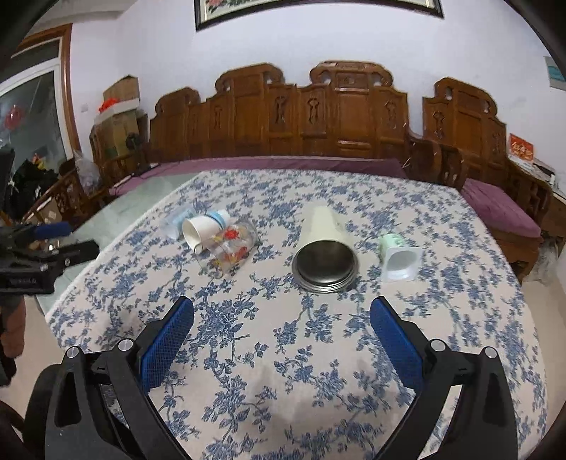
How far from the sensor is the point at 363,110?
1085 mm

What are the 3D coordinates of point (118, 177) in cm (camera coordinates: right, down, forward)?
(-137.4, -51.7, 139.9)

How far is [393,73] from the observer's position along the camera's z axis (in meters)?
0.92

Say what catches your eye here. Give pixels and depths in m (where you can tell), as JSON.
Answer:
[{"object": "flowered glass", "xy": [232, 247]}, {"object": "steel-lined cup", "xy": [325, 253], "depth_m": 0.318}]

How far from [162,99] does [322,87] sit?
4.556ft

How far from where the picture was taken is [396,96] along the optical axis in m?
0.97

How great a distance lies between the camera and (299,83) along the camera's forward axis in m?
1.16

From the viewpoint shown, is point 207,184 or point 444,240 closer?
point 444,240

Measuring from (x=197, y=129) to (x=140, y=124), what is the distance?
83.9 cm

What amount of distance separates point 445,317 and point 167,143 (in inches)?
81.42

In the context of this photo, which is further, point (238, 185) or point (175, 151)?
point (175, 151)

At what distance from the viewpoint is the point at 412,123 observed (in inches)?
41.30

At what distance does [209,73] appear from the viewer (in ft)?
4.10

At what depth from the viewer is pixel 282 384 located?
202 mm

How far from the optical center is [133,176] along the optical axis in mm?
1414

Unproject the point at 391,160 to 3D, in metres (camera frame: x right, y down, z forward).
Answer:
(0.658, -0.472, 1.133)

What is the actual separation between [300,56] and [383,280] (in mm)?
1442

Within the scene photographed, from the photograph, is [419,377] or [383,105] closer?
[419,377]
